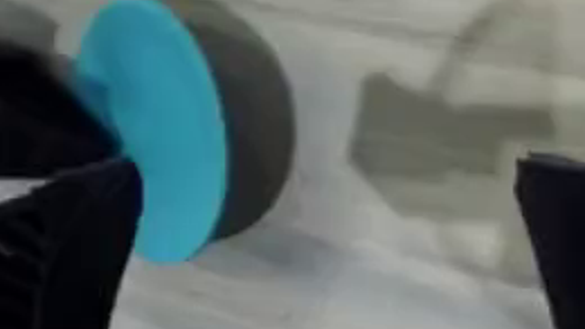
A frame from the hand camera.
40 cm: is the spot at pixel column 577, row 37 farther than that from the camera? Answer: no
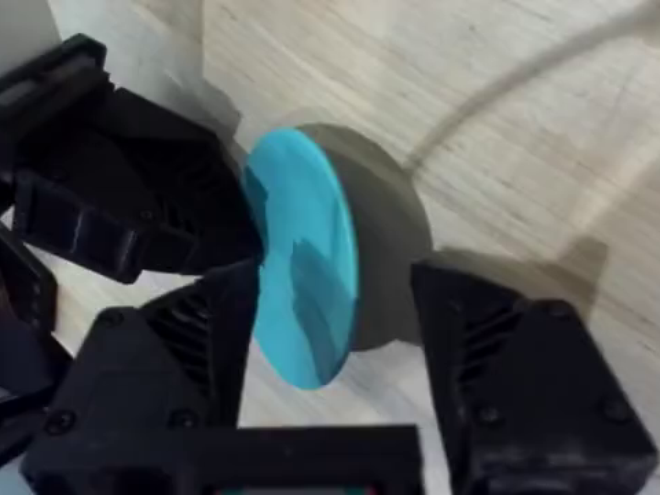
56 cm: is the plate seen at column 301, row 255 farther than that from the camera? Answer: no
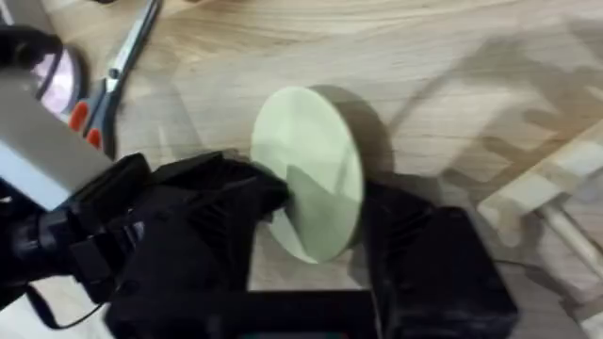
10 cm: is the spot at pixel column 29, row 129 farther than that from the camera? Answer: yes
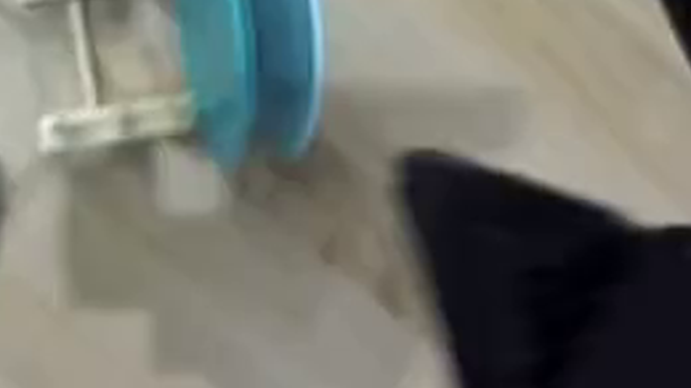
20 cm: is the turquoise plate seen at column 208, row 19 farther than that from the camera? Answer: yes
